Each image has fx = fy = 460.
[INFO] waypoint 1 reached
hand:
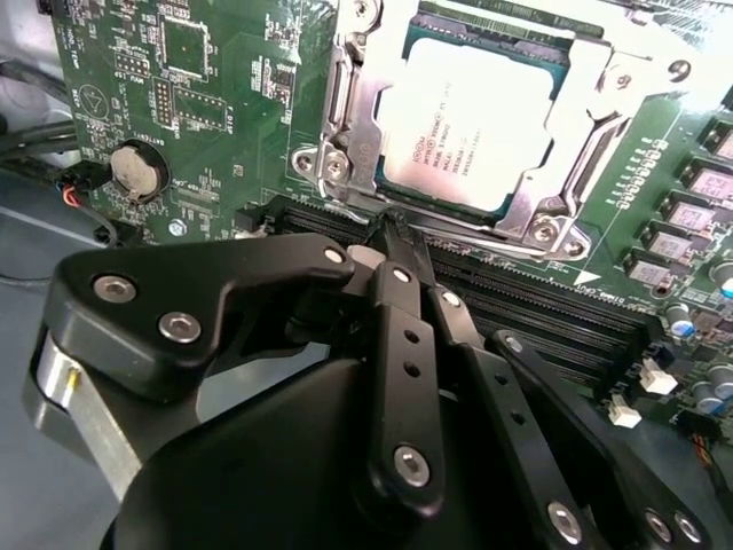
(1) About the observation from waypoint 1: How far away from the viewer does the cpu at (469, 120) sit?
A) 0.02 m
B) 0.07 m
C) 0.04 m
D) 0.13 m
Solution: D)
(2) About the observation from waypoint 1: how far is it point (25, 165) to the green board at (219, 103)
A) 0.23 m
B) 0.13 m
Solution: B)
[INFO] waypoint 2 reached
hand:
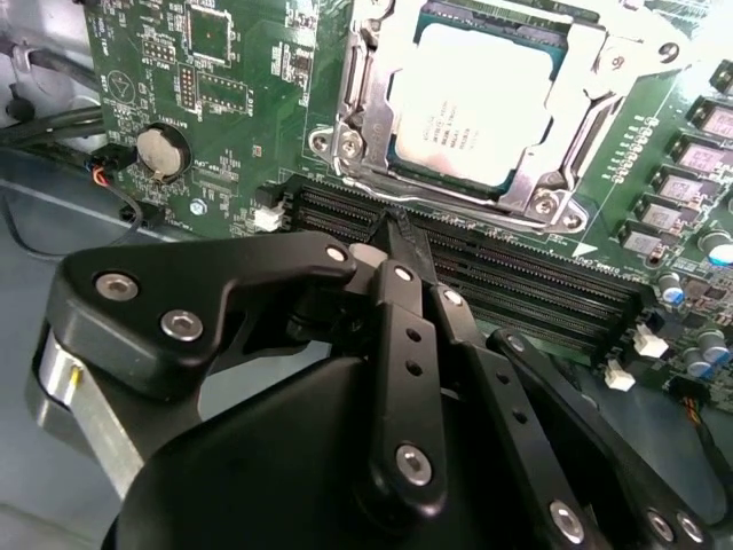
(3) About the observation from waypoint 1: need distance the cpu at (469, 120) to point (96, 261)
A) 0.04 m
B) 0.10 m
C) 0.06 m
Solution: B)
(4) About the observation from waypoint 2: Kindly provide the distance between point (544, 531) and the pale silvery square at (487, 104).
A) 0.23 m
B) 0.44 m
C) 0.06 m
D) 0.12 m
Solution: D)
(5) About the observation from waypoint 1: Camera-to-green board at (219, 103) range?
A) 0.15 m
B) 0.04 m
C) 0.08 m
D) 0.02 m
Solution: A)
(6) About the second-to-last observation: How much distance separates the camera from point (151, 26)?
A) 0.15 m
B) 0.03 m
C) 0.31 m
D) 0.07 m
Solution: A)
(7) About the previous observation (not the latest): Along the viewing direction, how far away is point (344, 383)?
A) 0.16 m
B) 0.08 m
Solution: B)
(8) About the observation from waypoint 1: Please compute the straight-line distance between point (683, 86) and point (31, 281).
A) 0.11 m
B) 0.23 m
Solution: B)
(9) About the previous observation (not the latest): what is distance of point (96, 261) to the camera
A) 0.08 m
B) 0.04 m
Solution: A)
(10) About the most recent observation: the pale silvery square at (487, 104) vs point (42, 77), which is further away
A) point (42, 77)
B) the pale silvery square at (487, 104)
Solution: A)
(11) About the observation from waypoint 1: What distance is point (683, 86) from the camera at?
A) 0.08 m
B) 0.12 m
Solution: B)
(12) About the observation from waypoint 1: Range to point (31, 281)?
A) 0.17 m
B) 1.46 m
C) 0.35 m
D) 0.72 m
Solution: A)
